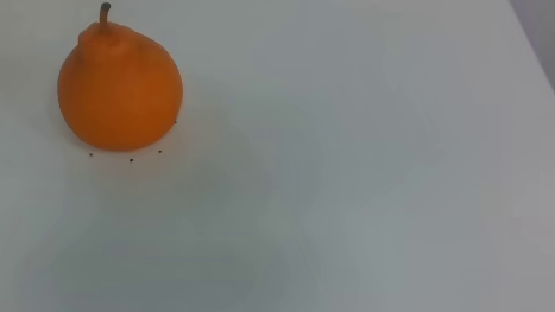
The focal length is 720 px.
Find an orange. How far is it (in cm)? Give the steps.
Position in the image: (119, 87)
Endpoints: (70, 52), (169, 131)
Span in pixels = √((169 - 70)² + (131 - 52)²) = 127 px
Actual span ≈ 8.5 cm
Distance from the camera = focal length · actual span / span in pixels = 720 · 8.5 / 127 = 48.2 cm
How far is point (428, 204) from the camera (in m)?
0.469
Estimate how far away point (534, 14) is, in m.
0.764
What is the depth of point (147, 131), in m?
0.490
